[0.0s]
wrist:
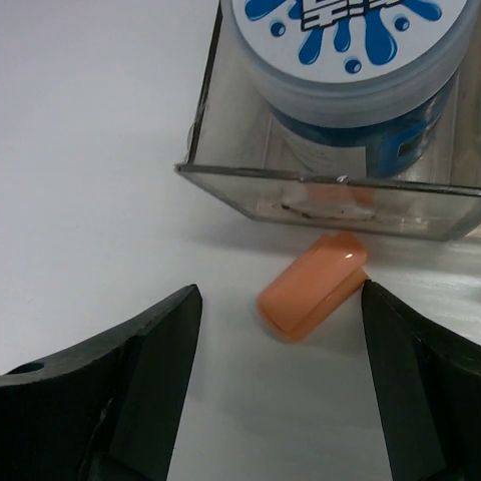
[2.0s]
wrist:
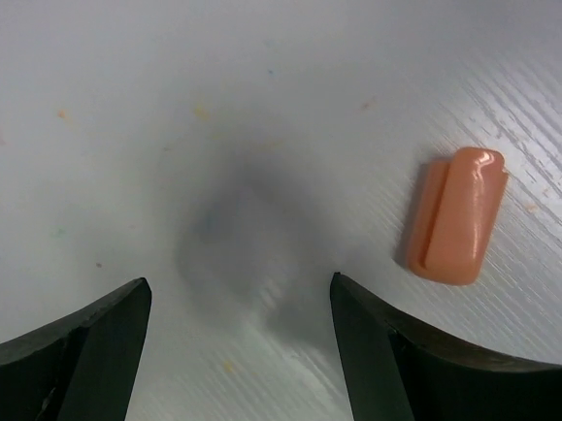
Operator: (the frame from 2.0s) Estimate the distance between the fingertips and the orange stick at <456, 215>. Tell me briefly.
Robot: I'd put it at 8.0 cm.
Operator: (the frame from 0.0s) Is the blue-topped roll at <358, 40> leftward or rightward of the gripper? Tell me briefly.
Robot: Right!
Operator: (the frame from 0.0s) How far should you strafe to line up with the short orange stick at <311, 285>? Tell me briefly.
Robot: About 1.1 cm right.
